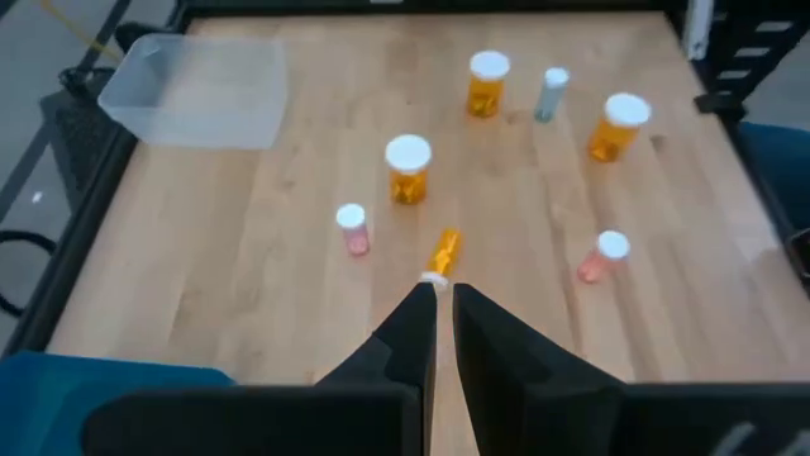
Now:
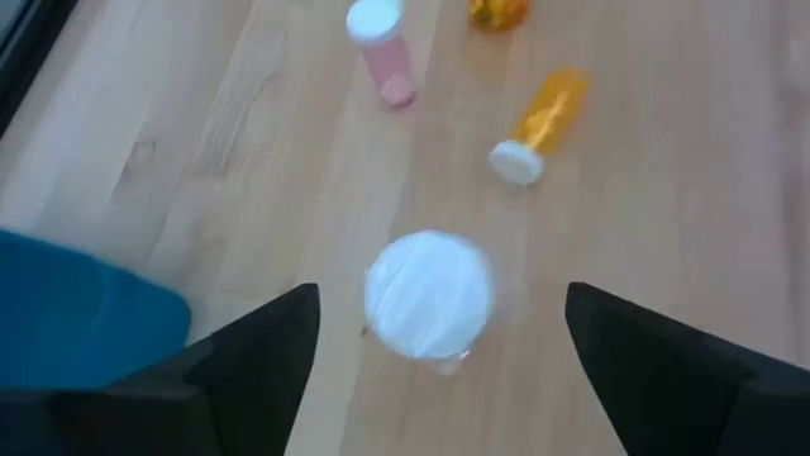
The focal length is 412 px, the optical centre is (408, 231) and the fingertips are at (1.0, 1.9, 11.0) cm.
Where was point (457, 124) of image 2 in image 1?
[396, 262]
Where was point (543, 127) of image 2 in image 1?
[444, 260]
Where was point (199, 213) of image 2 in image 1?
[243, 336]
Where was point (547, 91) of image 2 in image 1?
[443, 240]
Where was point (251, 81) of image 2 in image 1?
[259, 247]
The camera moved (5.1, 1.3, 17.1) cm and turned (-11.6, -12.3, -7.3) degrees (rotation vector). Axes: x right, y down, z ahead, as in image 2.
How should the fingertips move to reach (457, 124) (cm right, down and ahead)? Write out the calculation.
In image 1: (396, 262)
Lens distortion: small
Without the rotation = (396, 262) rotated by (11.6, 12.3, 7.3) degrees = (487, 182)
Parallax in y = 182 - 124 = 58 px
Pixels from centre = 182 - 231 = -49 px
Depth = (focal length * move down - pixels from centre * move ahead) / parallax = (412 * 1.3 - (-49) * 17.1) / 58 = (535.6 - (-837.9)) / 58 = 1373.5 / 58 = 23.7 cm
Right of the camera = (x - centre x) * depth / focal length = (457 - 408) * 23.7 / 412 = 2.8 cm
Down from the camera = (y - centre y) * depth / focal length = (124 - 231) * 23.7 / 412 = -6.2 cm
From the fingertips = (right, down, depth) - fingertips = (2.8, -6.2, 23.7) - (1.0, 1.9, 11.0) = (1.8, -8.1, 12.7) cm
Would the fingertips close on that exact spot? no
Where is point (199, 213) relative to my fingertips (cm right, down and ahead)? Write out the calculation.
In image 1: (243, 336)
Lens distortion: small
Without the rotation = (243, 336) rotated by (11.6, 12.3, 7.3) degrees = (336, 232)
Parallax in x = 336 - 199 = 137 px
Pixels from centre = 336 - 408 = -72 px
Depth = (focal length * move right - pixels from centre * move ahead) / parallax = (412 * 5.1 - (-72) * 17.1) / 137 = (2101.2 - (-1231.2)) / 137 = 3332.4 / 137 = 24.3 cm
Right of the camera = (x - centre x) * depth / focal length = (199 - 408) * 24.3 / 412 = -12.3 cm
Down from the camera = (y - centre y) * depth / focal length = (213 - 231) * 24.3 / 412 = -1.1 cm
From the fingertips = (right, down, depth) - fingertips = (-12.3, -1.1, 24.3) - (1.0, 1.9, 11.0) = (-13.3, -3.0, 13.3) cm
Would the fingertips close on that exact spot? no
